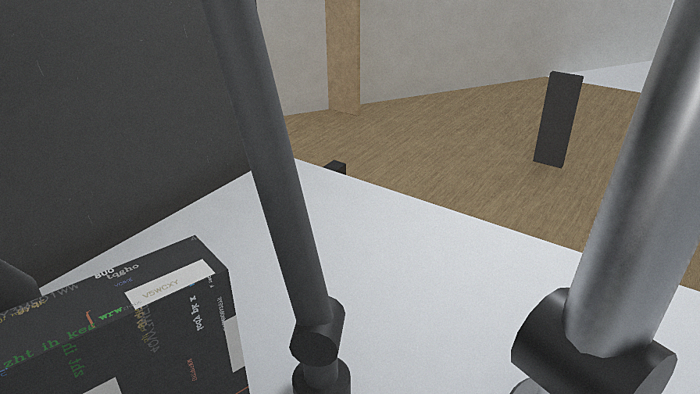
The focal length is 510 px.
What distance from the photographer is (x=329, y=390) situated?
582mm

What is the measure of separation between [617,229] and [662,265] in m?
0.042

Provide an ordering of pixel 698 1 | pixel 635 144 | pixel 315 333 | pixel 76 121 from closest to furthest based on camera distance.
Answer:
pixel 698 1, pixel 635 144, pixel 315 333, pixel 76 121

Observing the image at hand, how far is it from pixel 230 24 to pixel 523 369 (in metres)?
0.420

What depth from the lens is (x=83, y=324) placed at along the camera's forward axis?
13.26 inches

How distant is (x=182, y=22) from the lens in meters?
0.913

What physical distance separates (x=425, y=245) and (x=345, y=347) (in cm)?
26.4

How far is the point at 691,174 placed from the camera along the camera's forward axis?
1.205 feet

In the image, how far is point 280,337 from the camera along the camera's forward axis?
69.9 centimetres

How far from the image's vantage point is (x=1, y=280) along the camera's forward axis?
41.0cm

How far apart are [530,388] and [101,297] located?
46.5 centimetres

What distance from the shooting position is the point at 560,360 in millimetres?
467

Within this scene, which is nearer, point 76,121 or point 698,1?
point 698,1

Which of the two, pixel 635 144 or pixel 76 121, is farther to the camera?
pixel 76 121

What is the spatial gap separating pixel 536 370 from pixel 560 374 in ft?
0.086

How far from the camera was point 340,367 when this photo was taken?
0.609 meters

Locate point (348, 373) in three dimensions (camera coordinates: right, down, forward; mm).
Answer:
(-1, 209, 605)

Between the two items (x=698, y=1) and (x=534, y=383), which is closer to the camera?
(x=698, y=1)

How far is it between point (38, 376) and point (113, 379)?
1.98 inches

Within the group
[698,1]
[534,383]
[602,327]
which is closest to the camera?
[698,1]

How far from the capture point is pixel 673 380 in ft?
2.067

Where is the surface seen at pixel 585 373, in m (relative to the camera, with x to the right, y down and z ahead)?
(0.208, 0.156, 0.450)

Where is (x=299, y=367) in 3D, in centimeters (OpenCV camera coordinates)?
(-6.0, 20.4, 61.1)
